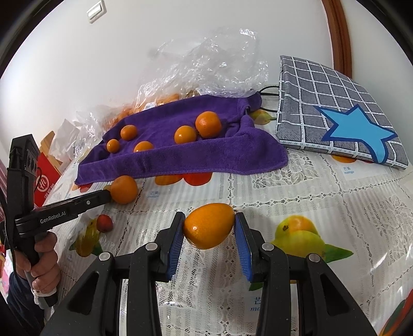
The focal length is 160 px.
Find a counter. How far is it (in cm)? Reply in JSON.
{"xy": [296, 196], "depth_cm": 14.1}
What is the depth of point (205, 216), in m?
0.107
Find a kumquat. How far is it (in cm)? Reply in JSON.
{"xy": [209, 225], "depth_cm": 10.2}
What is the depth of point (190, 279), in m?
0.109
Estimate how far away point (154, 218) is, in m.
0.165
